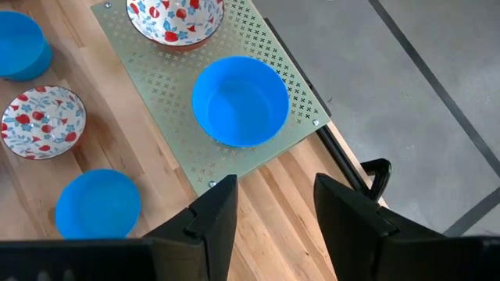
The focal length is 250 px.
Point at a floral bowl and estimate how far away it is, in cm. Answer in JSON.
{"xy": [44, 118], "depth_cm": 42.8}
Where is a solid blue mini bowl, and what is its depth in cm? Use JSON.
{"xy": [25, 47], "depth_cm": 45.8}
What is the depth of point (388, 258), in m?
0.056
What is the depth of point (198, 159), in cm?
33.2
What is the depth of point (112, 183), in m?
0.418
